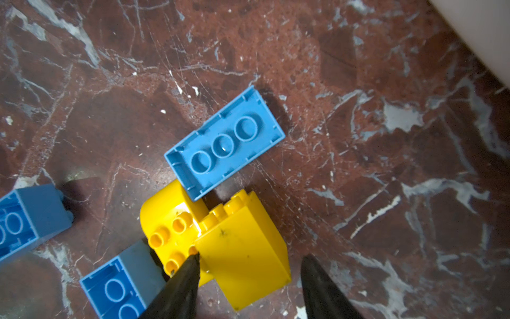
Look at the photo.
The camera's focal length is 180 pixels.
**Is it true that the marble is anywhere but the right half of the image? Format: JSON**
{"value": "no"}

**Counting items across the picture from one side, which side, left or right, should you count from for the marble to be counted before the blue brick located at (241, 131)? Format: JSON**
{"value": "right"}

